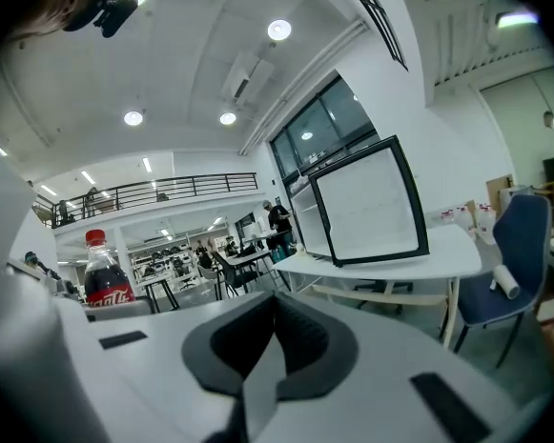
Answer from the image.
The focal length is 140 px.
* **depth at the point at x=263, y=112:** 4323 millimetres
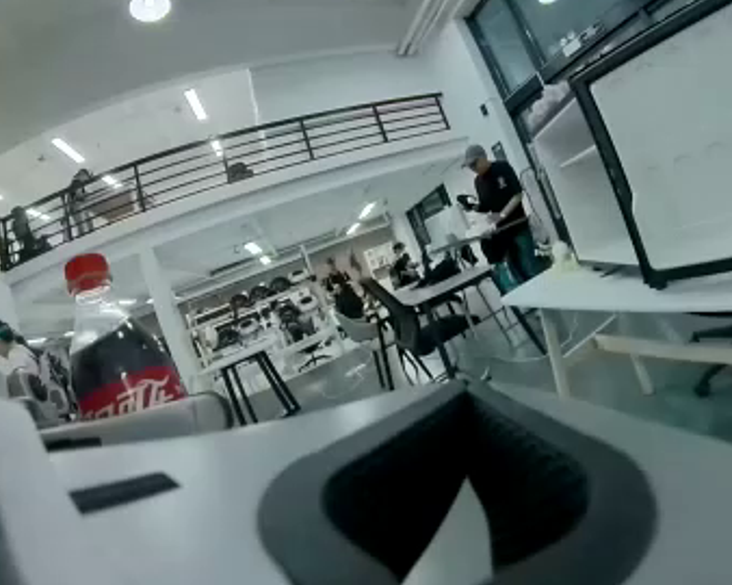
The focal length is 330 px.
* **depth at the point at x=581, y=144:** 789 millimetres
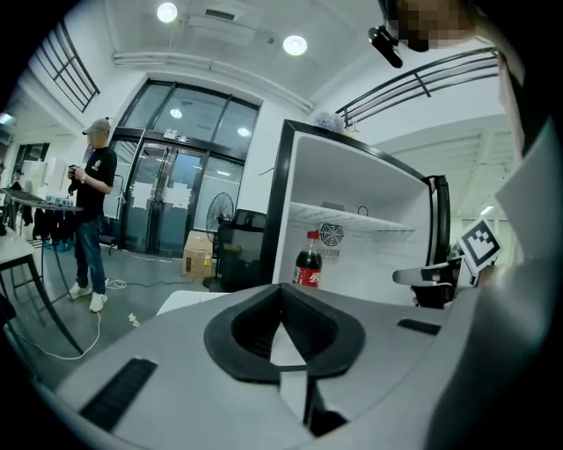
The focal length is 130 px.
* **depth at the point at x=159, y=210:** 2348 millimetres
